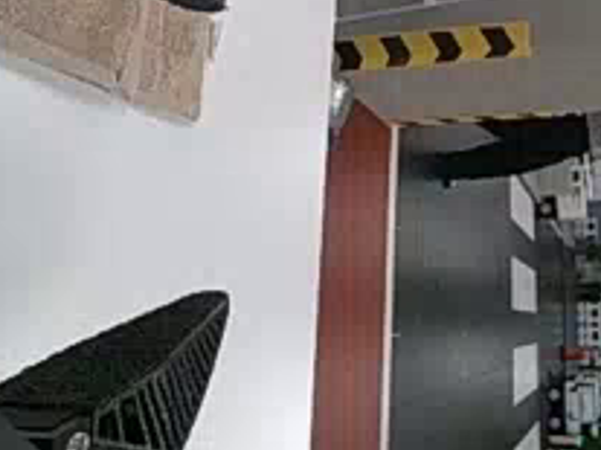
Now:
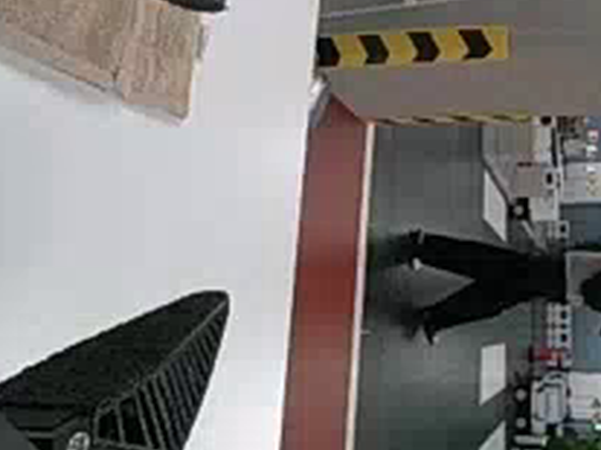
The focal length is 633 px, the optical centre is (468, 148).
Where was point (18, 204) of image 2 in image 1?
[18, 214]
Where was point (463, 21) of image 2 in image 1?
[484, 19]
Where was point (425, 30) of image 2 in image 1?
[446, 30]
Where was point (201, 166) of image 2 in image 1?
[217, 170]
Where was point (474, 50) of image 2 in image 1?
[497, 48]
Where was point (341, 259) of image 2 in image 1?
[368, 262]
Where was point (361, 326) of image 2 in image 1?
[391, 328]
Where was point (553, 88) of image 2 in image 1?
[577, 84]
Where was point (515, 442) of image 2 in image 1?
[550, 442]
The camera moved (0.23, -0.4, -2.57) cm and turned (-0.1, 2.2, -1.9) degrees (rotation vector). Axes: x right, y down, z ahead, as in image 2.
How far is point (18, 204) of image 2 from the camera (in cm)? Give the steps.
Match in image 1: (18, 214)
Lens distortion: small
Without the rotation = (18, 214) rotated by (0.1, -2.2, 1.9) degrees = (-22, 199)
Disparity in x = -22 - 18 = -40 px
Pixels from centre = -22 - 468 = -490 px
Depth = (focal length * move right - pixels from centre * move ahead) / disparity = (633 * 0.23 - (-490) * (-2.57)) / (-40) = (145.59 - 1259.3) / (-40) = -1113.71 / (-40) = 27.8 cm
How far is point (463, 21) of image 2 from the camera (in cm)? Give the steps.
Match in image 1: (484, 19)
Lens distortion: small
Without the rotation = (484, 19) rotated by (0.1, -2.2, 1.9) degrees = (464, 18)
Disparity in y = 18 - 21 = -3 px, too small to triangulate
Depth: about 224.3 cm
